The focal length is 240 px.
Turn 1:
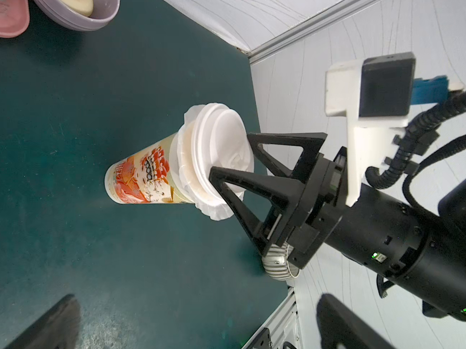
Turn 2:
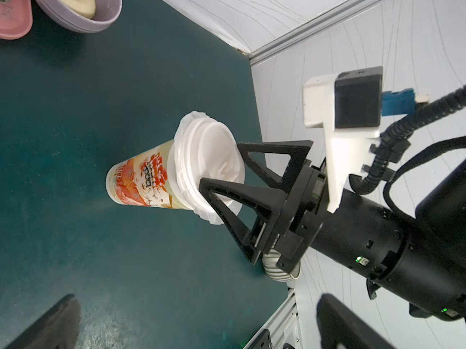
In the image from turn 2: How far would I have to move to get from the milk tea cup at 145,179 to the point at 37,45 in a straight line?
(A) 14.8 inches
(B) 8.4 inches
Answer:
B
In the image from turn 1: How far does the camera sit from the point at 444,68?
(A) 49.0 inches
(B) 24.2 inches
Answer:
B
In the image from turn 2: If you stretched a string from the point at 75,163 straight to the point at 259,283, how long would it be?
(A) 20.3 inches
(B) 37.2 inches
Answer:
A
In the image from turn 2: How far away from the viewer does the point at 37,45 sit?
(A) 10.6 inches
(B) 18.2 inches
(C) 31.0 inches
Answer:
A
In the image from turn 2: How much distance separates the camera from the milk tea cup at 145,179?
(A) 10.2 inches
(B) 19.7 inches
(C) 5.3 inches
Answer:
A
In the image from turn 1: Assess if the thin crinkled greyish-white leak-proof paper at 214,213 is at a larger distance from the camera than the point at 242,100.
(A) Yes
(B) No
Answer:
B
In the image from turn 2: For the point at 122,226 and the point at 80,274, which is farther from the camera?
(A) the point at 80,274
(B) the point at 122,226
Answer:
B
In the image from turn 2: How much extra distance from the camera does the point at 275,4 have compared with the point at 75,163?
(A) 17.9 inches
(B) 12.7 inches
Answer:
B
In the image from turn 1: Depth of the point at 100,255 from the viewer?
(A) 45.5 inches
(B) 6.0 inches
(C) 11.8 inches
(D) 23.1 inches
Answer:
C
